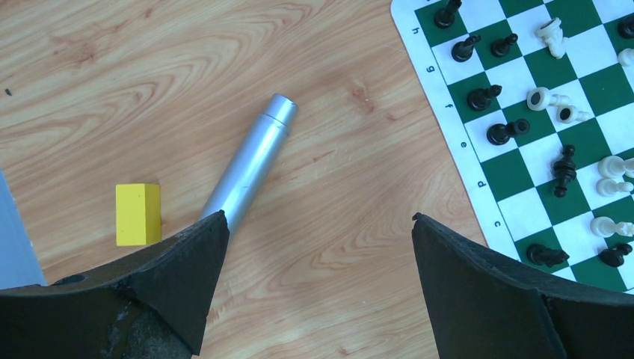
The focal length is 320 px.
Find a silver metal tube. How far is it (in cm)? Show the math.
Position in the image: (243, 179)
Opposite edges: (234, 154), (268, 173)
Size in pixels = √((268 - 234)² + (173 - 154)²) = 39 px
Physical size ≈ 3.0 cm
Distance = focal length × physical size / size in pixels = 320 × 3.0 / 39 = 24.6 cm
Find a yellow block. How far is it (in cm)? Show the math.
Position in the image: (139, 194)
Opposite edges: (138, 184), (138, 244)
Size in pixels = 244 - 184 = 60 px
Physical size ≈ 4.9 cm
Distance = focal length × physical size / size in pixels = 320 × 4.9 / 60 = 26.1 cm
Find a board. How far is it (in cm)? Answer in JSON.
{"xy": [527, 217], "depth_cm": 27.8}
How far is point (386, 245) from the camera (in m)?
0.280
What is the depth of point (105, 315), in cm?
6.4
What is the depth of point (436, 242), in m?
0.119
